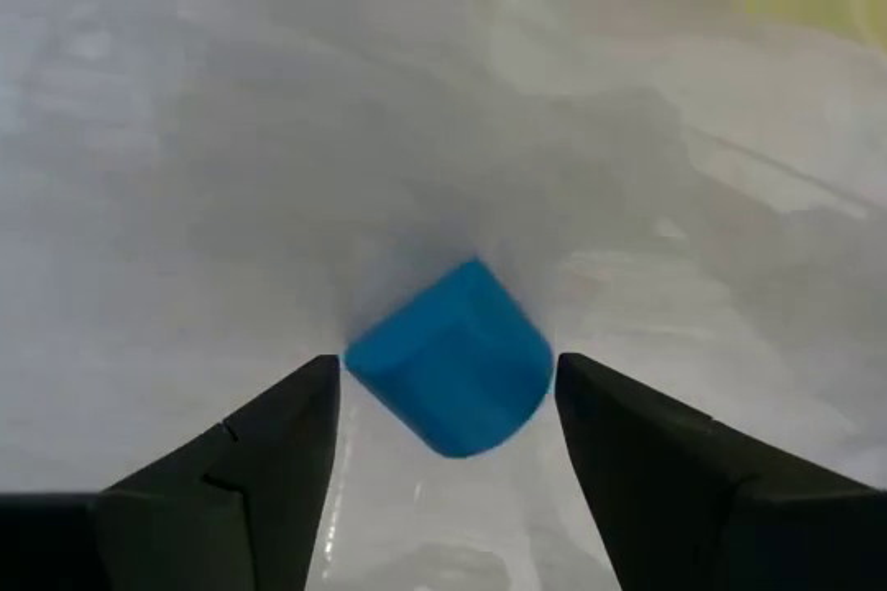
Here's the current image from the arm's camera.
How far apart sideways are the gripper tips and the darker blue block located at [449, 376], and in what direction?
3 millimetres left
